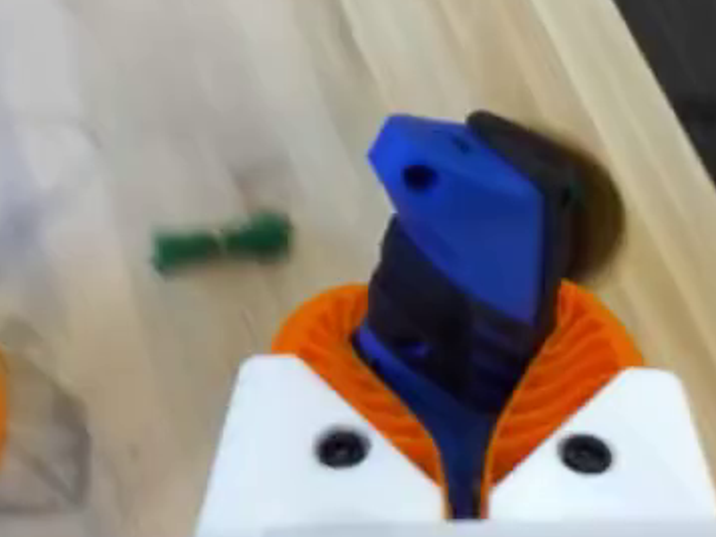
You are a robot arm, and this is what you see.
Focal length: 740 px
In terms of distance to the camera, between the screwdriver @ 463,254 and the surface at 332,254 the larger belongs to the surface at 332,254.
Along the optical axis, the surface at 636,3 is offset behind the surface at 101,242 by 108.5 cm.
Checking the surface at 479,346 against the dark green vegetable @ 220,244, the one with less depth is the surface at 479,346.
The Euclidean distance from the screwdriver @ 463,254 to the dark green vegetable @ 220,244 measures 41.4 cm.
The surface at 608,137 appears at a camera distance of 64.3 cm.
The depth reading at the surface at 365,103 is 62.1 cm.
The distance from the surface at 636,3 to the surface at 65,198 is 149.5 cm.
